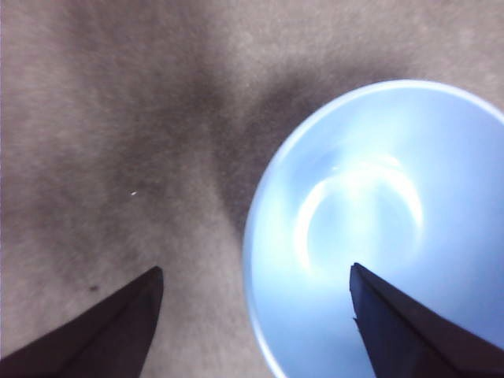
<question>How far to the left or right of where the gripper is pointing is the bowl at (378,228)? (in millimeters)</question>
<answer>Just about 62 mm to the right.</answer>
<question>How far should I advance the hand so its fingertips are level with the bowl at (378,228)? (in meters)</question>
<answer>Approximately 0.062 m.</answer>
